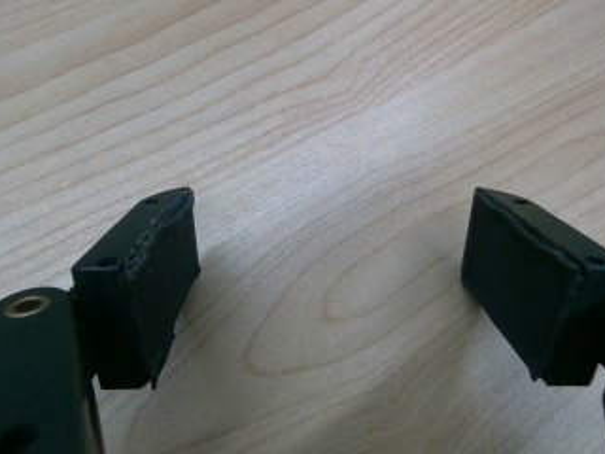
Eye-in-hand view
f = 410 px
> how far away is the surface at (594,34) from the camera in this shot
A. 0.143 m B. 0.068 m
A.
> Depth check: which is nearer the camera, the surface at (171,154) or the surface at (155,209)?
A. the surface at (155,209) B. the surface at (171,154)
A.
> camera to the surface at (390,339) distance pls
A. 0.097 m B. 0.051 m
A.
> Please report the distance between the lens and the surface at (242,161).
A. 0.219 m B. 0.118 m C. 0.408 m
B.
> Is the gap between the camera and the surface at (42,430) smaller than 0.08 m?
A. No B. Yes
B.
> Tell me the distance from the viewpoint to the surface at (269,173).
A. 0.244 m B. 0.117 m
B.
